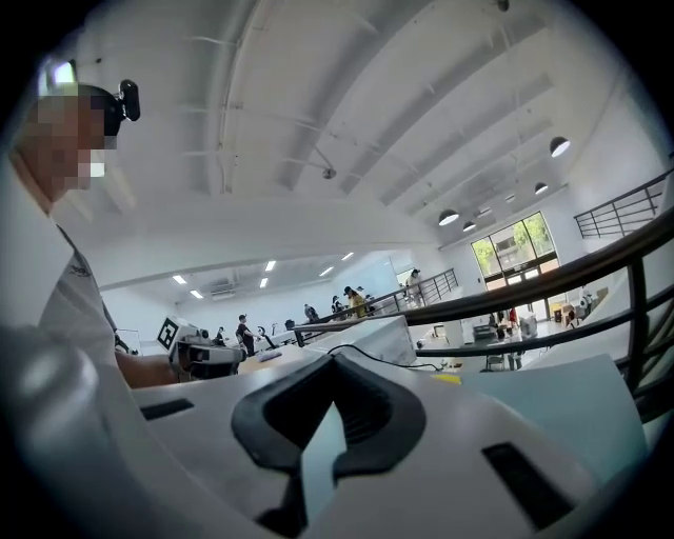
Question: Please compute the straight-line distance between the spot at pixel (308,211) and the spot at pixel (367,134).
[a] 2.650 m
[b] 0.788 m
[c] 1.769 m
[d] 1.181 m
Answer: [c] 1.769 m

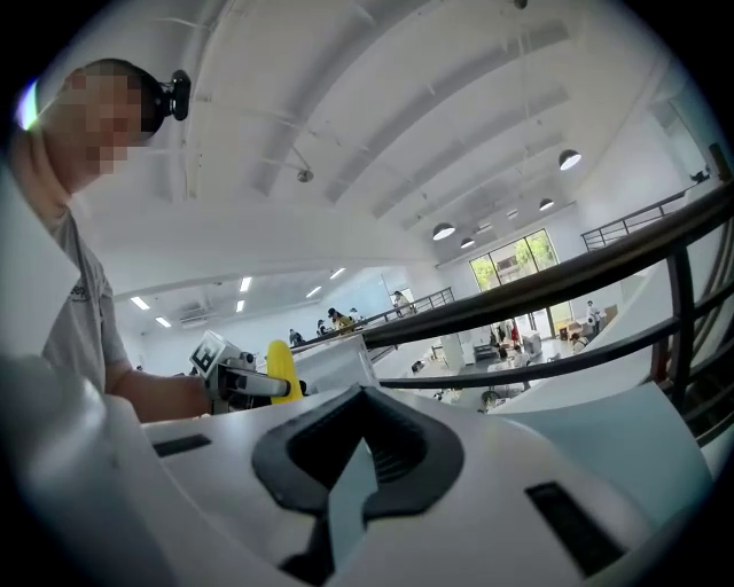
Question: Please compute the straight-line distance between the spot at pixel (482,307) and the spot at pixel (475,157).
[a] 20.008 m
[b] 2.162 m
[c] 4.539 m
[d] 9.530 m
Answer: [c] 4.539 m

